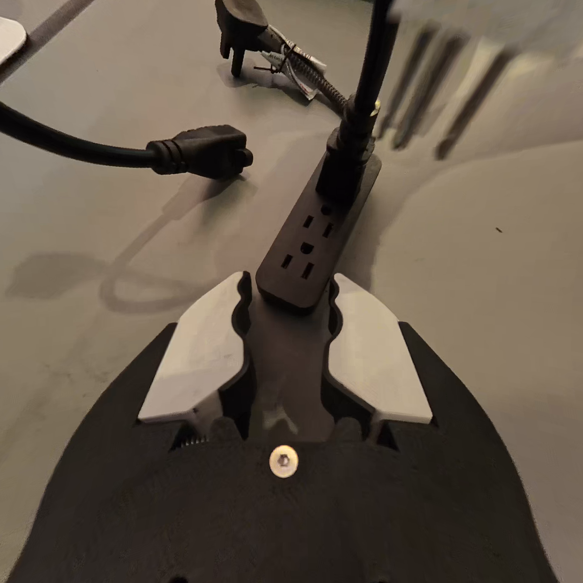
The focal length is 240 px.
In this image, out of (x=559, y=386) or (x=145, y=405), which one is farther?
(x=559, y=386)

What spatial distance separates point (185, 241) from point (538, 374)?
0.23m

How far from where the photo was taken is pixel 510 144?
7.84 inches

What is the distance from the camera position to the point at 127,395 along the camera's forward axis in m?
0.07

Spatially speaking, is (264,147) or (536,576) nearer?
(536,576)

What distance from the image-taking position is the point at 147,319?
0.15 metres

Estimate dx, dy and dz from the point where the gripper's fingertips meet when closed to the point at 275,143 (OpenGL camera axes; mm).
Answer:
(-13, 110, -52)

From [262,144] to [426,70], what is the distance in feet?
0.54

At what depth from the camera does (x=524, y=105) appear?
21.3cm

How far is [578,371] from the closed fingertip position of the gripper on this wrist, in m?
0.18

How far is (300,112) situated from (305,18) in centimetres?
13.0

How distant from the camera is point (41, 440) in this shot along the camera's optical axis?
0.13 metres

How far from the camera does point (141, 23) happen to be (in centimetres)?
23.8

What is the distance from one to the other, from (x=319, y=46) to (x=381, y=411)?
0.31 meters

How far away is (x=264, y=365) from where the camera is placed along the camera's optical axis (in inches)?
5.65

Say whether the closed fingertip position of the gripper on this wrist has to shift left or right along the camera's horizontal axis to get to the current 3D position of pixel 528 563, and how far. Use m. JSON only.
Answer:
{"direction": "right", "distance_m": 0.040}

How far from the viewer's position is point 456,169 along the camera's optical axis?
19.1 cm

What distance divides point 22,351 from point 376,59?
0.743 feet

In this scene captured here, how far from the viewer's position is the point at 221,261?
163 mm

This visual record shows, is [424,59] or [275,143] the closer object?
[275,143]

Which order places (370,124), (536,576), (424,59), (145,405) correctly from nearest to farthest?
(536,576) < (145,405) < (370,124) < (424,59)

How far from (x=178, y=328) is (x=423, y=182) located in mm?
197

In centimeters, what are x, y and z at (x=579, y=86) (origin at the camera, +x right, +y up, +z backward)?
(26.0, 18.5, -22.1)

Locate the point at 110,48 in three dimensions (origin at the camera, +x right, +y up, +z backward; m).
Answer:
(-0.168, 0.225, -0.226)

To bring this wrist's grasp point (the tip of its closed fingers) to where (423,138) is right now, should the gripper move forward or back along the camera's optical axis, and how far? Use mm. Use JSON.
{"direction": "forward", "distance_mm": 55}

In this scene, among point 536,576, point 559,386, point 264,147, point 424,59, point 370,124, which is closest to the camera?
point 536,576

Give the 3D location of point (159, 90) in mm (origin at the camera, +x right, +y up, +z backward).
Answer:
(-114, 173, -211)
